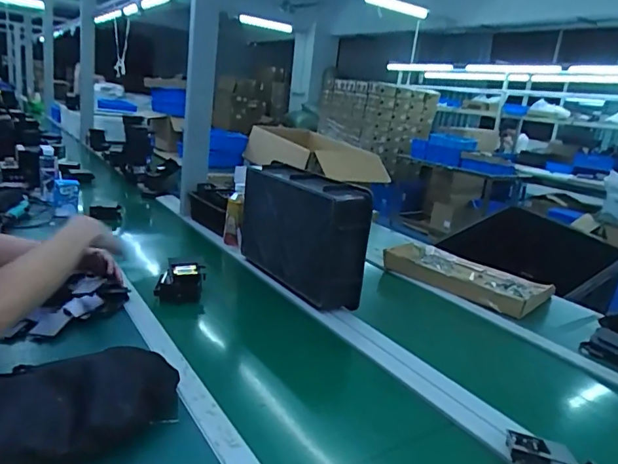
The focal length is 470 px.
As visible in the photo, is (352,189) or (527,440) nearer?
(527,440)

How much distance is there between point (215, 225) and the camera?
1.515 meters

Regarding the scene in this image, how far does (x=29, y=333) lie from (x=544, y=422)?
1039 millimetres

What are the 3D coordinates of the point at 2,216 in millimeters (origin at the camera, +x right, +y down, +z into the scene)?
(-940, -47, 1442)

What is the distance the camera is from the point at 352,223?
0.978 meters

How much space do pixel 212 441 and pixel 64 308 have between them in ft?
1.483

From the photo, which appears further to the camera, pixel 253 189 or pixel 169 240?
pixel 169 240

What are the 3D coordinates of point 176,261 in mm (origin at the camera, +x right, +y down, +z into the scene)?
(-315, 69, 1115)

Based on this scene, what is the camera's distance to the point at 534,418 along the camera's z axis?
103.5 centimetres

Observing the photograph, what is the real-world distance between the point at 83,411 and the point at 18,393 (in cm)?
7.7

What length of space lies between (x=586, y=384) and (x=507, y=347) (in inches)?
7.59

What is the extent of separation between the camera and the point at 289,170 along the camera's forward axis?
1.202m

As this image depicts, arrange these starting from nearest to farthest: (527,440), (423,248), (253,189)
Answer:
1. (527,440)
2. (253,189)
3. (423,248)

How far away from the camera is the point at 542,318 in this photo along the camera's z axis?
1268 millimetres

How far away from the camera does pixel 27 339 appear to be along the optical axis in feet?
2.689

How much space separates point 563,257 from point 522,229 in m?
0.172

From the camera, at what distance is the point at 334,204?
95.8 cm

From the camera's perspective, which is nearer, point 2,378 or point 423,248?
point 2,378

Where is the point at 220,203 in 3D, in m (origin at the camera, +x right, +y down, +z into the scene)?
(-0.293, -0.094, 1.549)

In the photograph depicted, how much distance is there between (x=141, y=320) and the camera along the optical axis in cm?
97.7

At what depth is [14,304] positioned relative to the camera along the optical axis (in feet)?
2.206

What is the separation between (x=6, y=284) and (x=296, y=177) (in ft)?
2.140

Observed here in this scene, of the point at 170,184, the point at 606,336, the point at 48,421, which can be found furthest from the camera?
the point at 170,184
